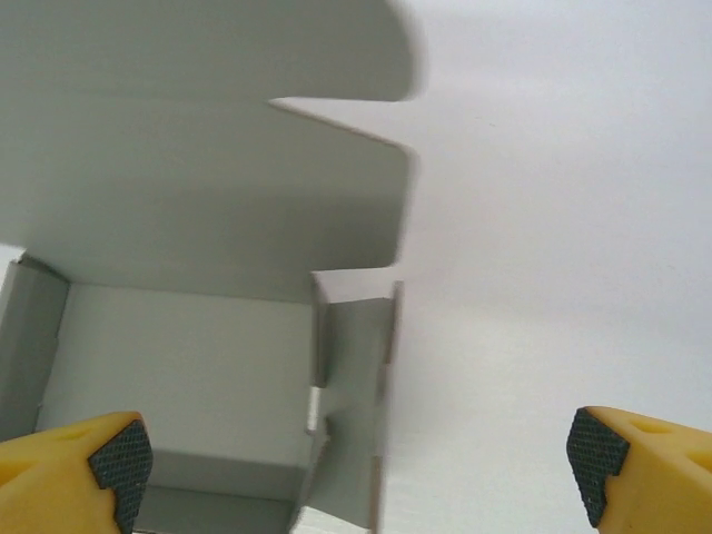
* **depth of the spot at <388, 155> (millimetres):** 114
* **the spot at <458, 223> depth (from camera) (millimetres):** 244
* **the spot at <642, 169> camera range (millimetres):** 250
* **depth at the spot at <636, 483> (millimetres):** 74
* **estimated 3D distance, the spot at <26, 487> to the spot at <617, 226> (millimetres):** 269
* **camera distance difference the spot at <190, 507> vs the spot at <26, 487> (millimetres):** 145
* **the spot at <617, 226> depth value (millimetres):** 242
